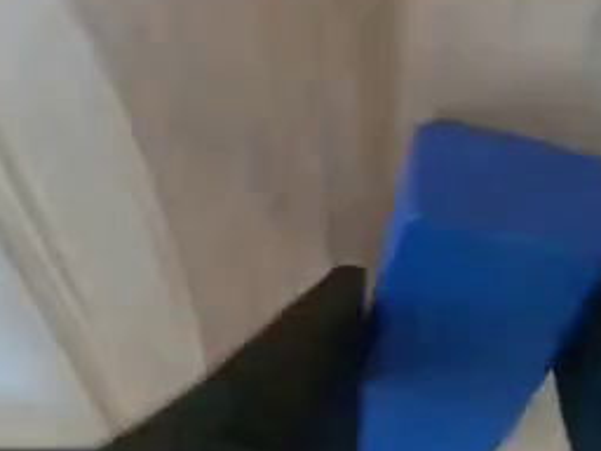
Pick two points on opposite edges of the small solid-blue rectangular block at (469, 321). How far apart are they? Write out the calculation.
Real size: about 2.3 cm
Opposite edges: (375, 298), (559, 344)
Size in pixels = sqrt((559 - 375)^2 + (344 - 298)^2) = 190 px
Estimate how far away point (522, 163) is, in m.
0.090
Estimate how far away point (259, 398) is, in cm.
6.7
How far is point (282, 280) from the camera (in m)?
0.123
